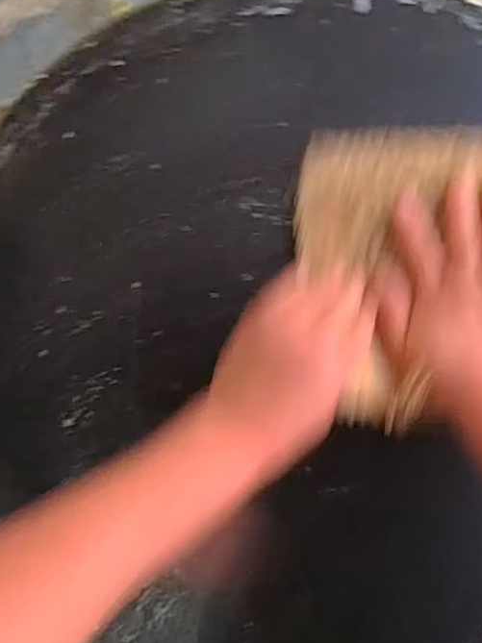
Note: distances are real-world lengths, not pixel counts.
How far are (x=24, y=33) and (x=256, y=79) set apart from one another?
0.722 meters

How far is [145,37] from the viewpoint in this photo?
45.2cm

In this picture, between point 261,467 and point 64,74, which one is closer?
point 261,467

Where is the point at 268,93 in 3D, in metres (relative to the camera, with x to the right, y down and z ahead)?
(0.024, -0.181, 0.432)

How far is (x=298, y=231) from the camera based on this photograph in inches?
16.45

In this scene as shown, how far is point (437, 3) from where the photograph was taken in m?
0.424

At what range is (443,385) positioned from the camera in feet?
1.198

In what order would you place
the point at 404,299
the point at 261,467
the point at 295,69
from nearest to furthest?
the point at 261,467 → the point at 404,299 → the point at 295,69

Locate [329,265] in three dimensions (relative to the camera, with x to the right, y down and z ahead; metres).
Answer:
(0.069, -0.042, 0.408)

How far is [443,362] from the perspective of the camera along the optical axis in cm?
36.6

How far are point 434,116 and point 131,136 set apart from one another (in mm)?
243

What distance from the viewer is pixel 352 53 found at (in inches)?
16.85

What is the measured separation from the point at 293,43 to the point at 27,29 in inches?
28.51

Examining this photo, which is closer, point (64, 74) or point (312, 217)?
point (312, 217)

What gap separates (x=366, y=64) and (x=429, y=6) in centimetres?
6.7

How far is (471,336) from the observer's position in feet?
1.211

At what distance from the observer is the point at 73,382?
45.4 centimetres

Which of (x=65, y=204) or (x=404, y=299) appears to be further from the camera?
(x=65, y=204)

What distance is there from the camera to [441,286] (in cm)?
38.3

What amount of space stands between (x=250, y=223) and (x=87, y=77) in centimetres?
18.6

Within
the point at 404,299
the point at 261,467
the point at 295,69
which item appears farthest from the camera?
the point at 295,69

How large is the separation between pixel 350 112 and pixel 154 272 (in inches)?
7.93

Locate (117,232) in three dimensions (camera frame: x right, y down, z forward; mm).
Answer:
(-99, -73, 446)
